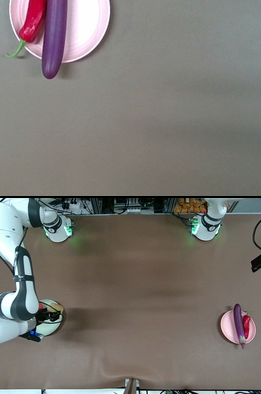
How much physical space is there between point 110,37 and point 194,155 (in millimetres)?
302

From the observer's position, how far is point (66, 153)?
62.5 centimetres

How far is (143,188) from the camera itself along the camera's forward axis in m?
0.643

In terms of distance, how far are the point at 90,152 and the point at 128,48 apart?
23.6 cm

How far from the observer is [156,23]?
0.582m

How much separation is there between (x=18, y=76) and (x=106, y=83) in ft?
0.619

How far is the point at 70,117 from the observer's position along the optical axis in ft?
2.007

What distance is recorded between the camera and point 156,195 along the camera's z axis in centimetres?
64.6

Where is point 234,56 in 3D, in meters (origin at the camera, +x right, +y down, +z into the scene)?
(0.200, -0.081, 0.596)

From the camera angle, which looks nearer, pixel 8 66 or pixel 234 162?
pixel 8 66

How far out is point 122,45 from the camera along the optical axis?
58.8cm

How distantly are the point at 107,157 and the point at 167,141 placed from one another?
0.134m

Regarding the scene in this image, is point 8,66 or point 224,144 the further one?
point 224,144

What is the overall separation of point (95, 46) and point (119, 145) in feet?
0.707

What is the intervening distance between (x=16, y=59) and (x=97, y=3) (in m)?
0.205

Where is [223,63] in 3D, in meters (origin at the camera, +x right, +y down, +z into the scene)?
(0.180, -0.067, 0.599)

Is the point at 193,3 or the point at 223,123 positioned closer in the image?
the point at 193,3

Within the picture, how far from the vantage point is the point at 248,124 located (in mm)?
621

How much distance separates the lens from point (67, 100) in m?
0.605

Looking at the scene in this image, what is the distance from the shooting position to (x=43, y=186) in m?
0.639

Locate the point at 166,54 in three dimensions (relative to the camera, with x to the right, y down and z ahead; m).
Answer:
(0.069, -0.087, 0.593)
